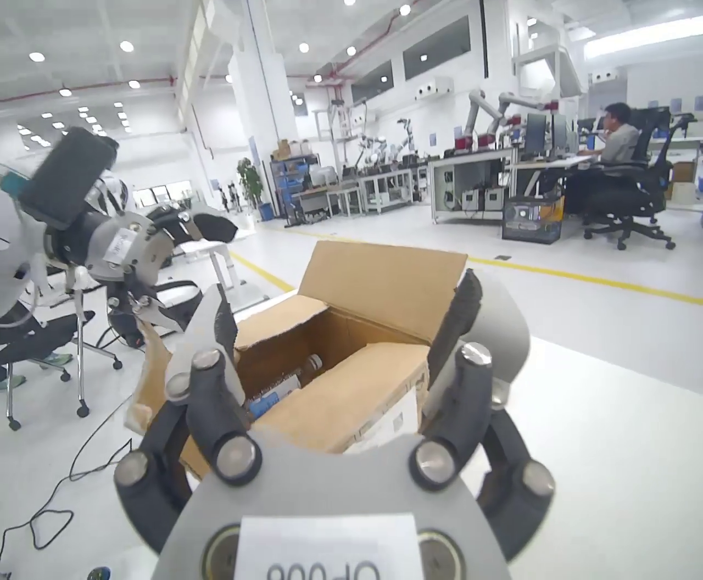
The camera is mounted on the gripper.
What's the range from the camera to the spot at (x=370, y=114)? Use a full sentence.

In this image, the depth of the spot at (x=370, y=114) is roughly 6.65 m.

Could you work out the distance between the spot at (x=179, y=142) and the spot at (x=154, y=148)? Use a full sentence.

The 3D distance between the spot at (x=179, y=142) and the spot at (x=154, y=148) comes to 0.62 m.

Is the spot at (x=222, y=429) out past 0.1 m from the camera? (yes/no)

no

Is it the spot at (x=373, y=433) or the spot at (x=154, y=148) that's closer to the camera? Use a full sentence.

In this photo, of the spot at (x=373, y=433) and the spot at (x=154, y=148), the one closer to the camera is the spot at (x=373, y=433).

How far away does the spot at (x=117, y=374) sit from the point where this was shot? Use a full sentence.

The spot at (x=117, y=374) lies at roughly 1.73 m from the camera.

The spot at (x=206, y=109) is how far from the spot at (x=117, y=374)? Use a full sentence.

Measured in 3D, the distance from the spot at (x=117, y=374) to the spot at (x=206, y=109) is 6.93 m.

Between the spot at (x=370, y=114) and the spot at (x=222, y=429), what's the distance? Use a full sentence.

The spot at (x=222, y=429) lies at a distance from the spot at (x=370, y=114) of about 7.97 m.

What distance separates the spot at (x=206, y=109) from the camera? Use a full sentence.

The camera is separated from the spot at (x=206, y=109) by 6.29 m.

